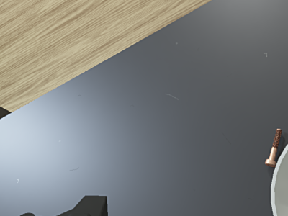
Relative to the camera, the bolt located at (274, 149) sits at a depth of 40.2 cm.
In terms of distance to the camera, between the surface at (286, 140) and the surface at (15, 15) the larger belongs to the surface at (15, 15).
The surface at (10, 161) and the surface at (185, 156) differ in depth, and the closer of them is the surface at (185, 156).
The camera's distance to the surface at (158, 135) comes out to 48.5 cm.
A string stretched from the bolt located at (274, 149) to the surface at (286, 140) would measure 1.8 cm.
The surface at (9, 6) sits 226.7 cm from the camera.
